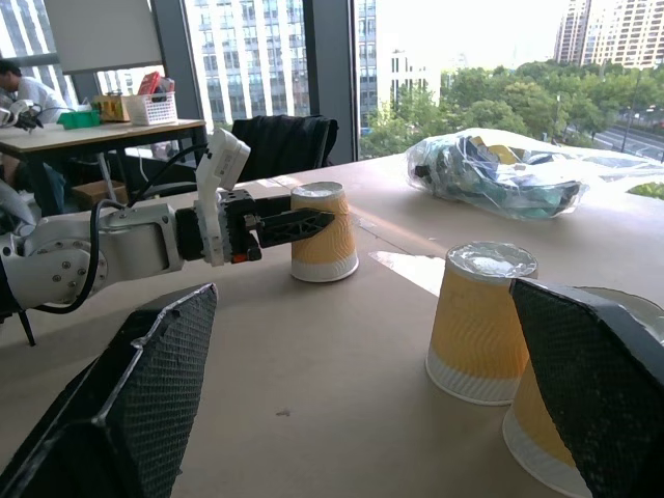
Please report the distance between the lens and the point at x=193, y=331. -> Roughly 0.086 metres.
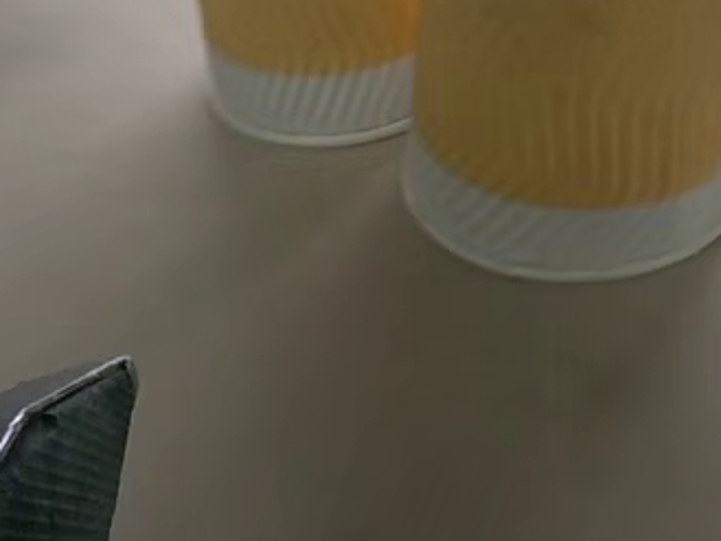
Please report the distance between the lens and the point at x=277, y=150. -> Roughly 0.213 metres.
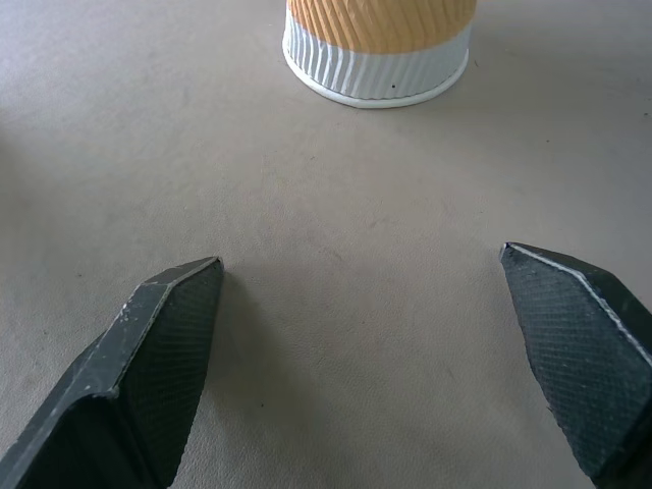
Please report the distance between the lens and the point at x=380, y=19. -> Roughly 0.112 metres.
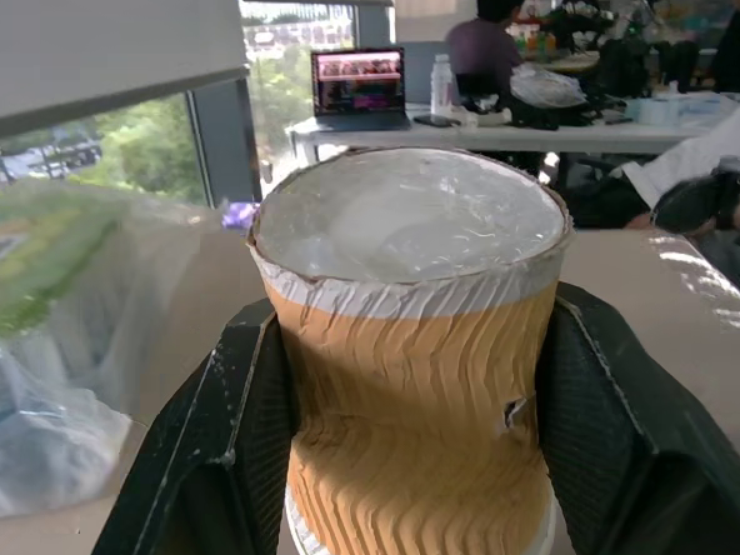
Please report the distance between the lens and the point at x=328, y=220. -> Roughly 0.086 metres.
